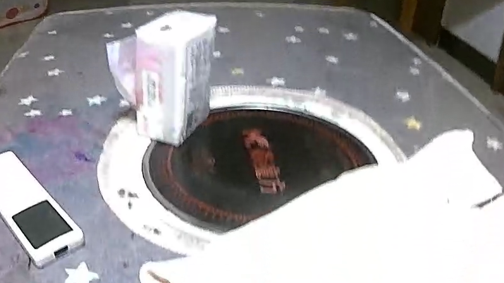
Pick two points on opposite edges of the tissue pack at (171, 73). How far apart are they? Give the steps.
True size ≈ 14.1 cm
Edge pixels: (165, 143), (177, 10)
Size in pixels = √((177 − 165)² + (143 − 10)²) = 134 px
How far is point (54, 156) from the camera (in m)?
0.45
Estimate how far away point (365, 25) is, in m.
0.89
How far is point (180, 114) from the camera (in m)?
0.46
